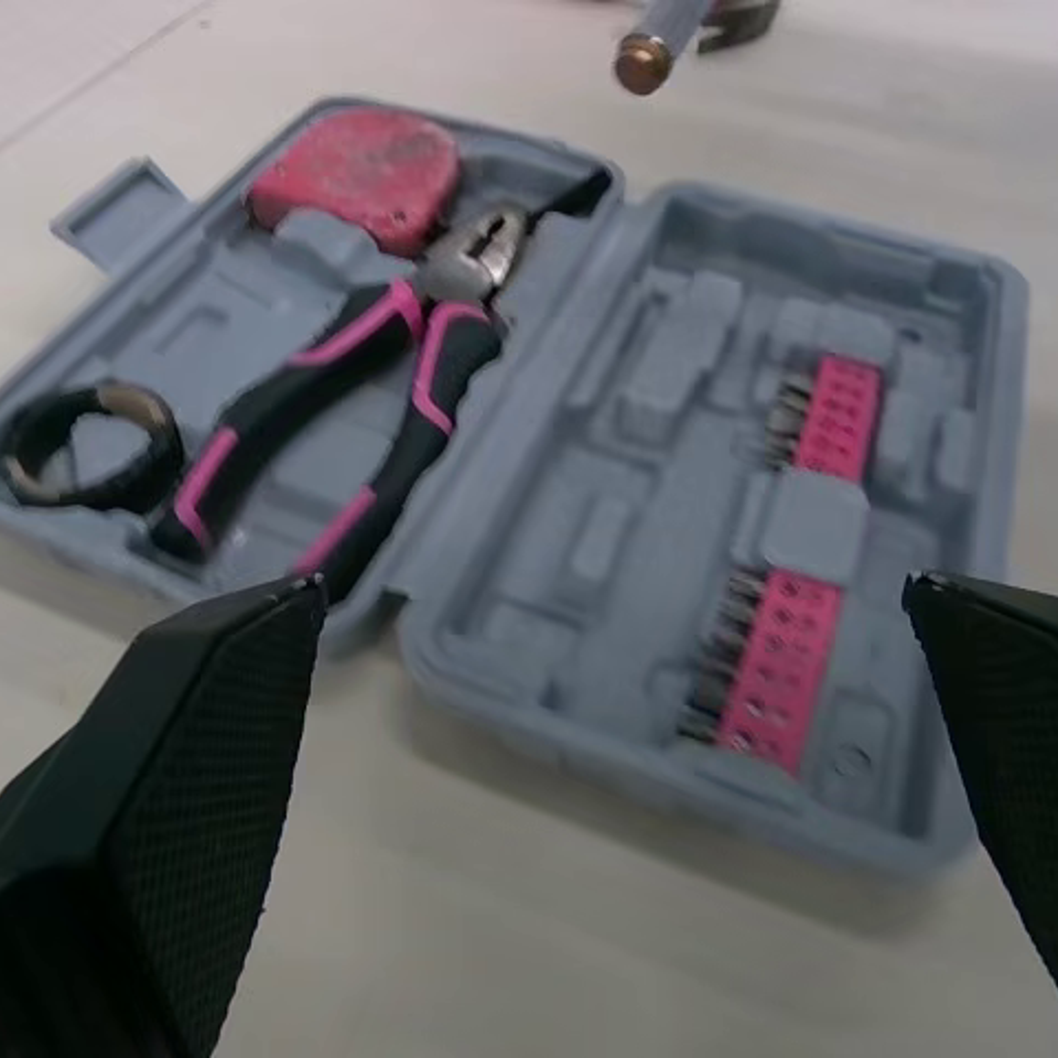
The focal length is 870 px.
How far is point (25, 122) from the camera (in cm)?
35.2
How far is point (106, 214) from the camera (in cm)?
25.9
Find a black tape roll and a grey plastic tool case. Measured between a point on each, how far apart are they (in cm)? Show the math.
Black tape roll: pixel (40, 430), depth: about 22.6 cm
Grey plastic tool case: pixel (569, 541), depth: about 20.9 cm
Offset in the image plane: about 14.1 cm
Depth offset = 22.6 - 20.9 = 1.7 cm
Straight-line distance = sqrt(offset in the image plane^2 + depth offset^2) = sqrt(14.1^2 + 1.7^2) = 14.2 cm
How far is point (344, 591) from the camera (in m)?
0.199
